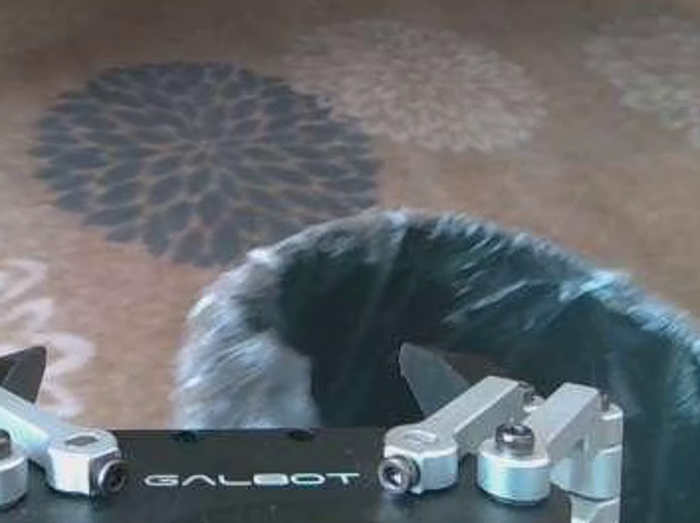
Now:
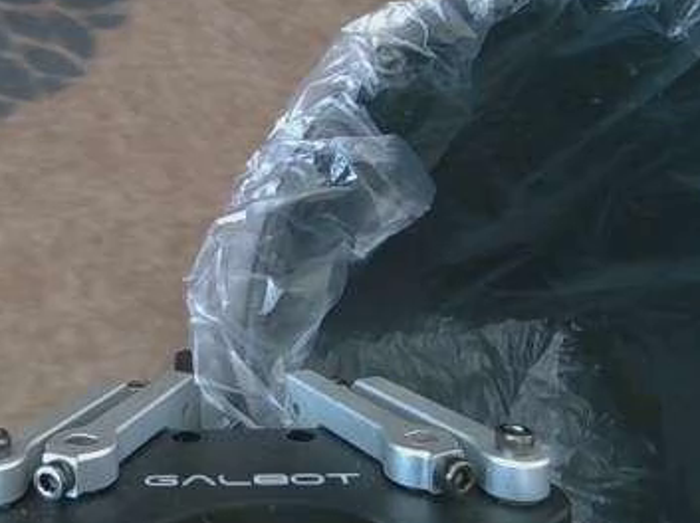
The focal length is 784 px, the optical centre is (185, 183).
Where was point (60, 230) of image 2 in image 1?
hidden
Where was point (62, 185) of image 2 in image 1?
hidden
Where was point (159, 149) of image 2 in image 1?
hidden
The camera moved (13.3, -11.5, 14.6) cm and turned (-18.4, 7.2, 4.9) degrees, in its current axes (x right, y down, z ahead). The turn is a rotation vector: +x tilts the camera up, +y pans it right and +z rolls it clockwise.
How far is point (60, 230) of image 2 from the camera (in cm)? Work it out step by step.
In image 1: hidden, so can't triangulate
Depth by eye ≈ 51.6 cm
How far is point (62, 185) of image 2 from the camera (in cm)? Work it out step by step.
In image 1: hidden, so can't triangulate
Depth by eye ≈ 53.7 cm
